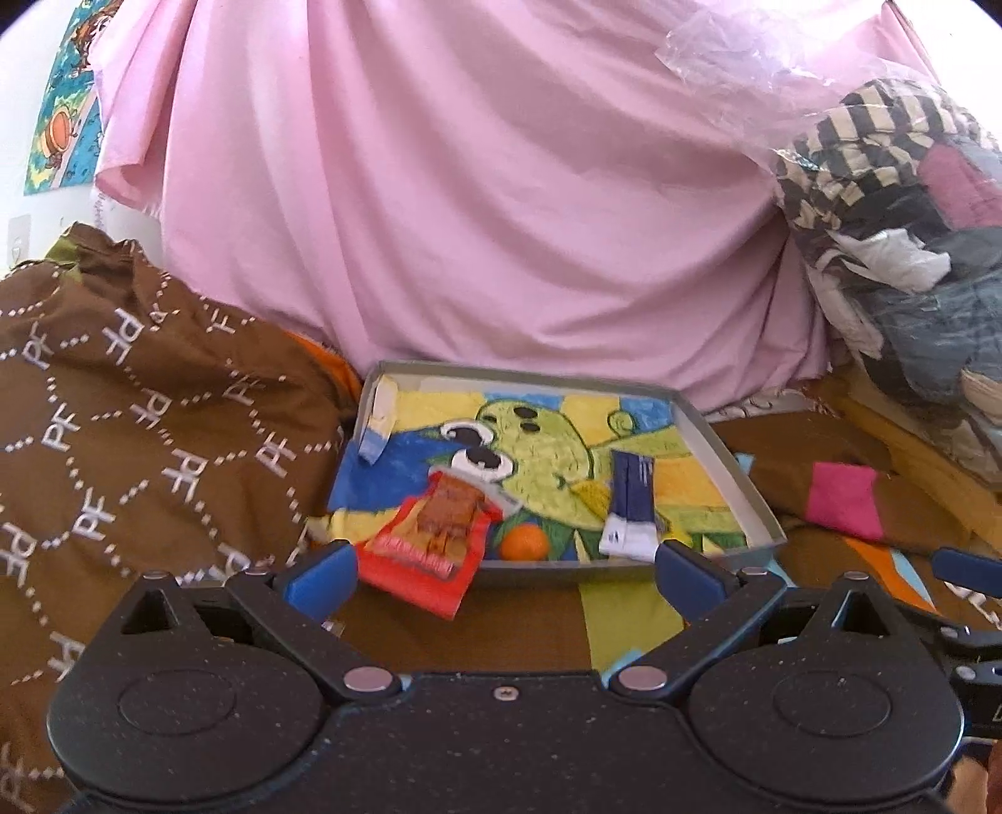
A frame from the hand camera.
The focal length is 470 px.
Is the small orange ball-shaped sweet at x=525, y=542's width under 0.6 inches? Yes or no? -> No.
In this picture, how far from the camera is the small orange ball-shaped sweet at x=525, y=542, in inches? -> 12.0 inches.
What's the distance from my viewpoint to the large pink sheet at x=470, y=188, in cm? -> 43.7 centimeters.
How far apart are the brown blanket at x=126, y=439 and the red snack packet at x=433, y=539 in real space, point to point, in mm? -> 225 millimeters.
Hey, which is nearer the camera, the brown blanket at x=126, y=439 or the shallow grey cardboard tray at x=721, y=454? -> The brown blanket.
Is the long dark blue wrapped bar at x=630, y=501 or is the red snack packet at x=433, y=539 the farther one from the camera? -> The long dark blue wrapped bar.
